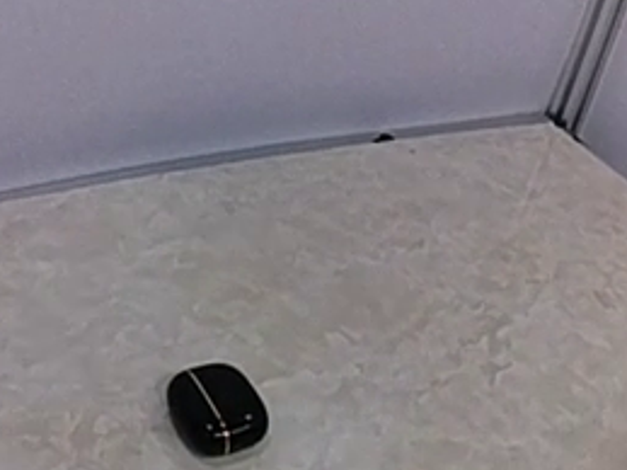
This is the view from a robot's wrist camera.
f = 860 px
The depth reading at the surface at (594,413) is 500 mm.
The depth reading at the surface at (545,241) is 657 mm.
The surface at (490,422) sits 476 mm from the camera.
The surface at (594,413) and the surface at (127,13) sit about 412 mm from each other.
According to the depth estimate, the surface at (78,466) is 400 mm from the camera.
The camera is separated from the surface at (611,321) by 581 mm.
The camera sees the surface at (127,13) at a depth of 584 mm.
